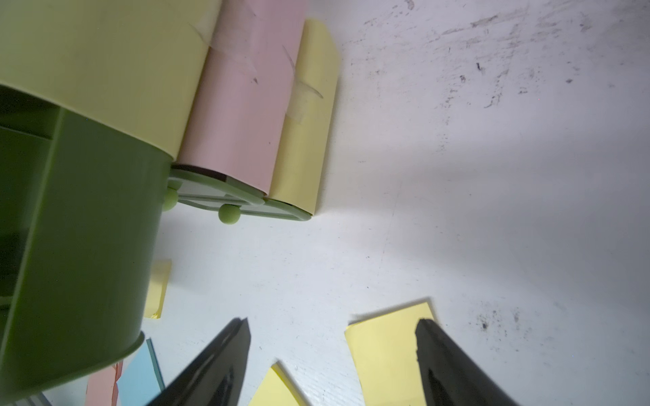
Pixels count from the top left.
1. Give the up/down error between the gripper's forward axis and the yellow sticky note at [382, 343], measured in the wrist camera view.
10.4cm down
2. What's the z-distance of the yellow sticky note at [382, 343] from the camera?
19.9cm
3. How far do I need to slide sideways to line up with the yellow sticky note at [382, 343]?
4.7cm right
